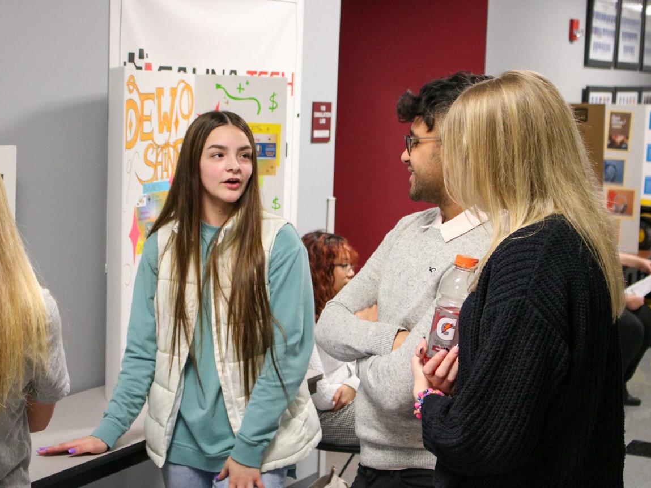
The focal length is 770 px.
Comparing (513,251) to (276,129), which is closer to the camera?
(513,251)

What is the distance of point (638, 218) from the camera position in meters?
6.24

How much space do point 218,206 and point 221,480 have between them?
0.73 m

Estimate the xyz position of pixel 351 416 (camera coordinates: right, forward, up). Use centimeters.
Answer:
(10, 297, -66)

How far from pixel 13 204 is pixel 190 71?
96 centimetres

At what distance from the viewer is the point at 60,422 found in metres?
2.49

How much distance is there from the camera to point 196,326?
2027 millimetres

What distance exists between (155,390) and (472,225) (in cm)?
93

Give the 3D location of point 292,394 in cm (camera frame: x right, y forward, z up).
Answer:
(-9, 206, -40)

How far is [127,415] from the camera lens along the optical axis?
2.07 metres

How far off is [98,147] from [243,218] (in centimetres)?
95

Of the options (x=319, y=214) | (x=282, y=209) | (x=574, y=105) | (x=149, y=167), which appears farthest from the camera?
(x=574, y=105)

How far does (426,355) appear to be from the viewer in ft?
4.61

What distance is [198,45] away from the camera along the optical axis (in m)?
3.08

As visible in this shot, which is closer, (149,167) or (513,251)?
(513,251)

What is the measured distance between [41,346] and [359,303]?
2.87 ft

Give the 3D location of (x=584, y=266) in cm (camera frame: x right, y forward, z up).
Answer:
(40, 119, -4)

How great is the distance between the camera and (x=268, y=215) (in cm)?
215

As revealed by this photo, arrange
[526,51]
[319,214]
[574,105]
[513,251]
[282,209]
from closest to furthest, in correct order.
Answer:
1. [513,251]
2. [282,209]
3. [319,214]
4. [574,105]
5. [526,51]

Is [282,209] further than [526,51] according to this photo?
No

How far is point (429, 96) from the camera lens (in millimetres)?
1912

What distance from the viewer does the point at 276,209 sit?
3.09 m

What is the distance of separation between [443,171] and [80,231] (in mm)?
1757
